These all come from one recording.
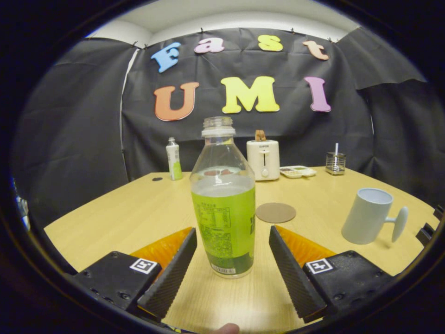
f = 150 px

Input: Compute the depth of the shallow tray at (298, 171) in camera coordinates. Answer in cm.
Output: 56.8 centimeters from the camera.
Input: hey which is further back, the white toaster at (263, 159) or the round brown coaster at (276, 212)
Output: The white toaster sits farther back.
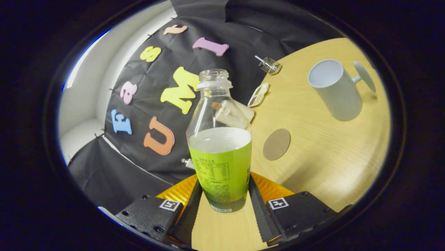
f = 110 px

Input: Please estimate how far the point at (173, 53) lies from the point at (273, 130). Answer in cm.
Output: Straight line: 94.7 centimeters.
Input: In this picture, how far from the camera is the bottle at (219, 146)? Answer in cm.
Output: About 8.7 centimeters from the camera.
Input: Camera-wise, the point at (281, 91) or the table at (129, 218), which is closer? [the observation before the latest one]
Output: The table at (129, 218) is closest.
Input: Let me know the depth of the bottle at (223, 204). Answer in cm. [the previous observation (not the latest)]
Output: It's 11.8 centimeters away.
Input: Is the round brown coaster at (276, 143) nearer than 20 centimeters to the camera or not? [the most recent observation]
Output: nope
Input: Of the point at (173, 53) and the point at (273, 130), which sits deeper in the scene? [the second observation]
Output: The point at (173, 53) is further.
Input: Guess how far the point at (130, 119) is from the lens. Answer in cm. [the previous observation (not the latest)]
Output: 77.8 centimeters from the camera.
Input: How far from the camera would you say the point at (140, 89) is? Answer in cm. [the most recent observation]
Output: About 68.4 centimeters from the camera.
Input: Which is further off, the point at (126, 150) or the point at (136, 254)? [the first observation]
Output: The point at (126, 150), I'd say.
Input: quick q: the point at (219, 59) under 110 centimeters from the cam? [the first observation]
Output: yep
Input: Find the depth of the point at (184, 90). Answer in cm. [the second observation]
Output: The depth is 72.0 centimeters.
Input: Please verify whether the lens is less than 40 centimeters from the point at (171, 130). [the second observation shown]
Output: nope
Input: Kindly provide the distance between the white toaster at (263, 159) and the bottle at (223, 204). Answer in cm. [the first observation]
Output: Straight line: 43.3 centimeters.
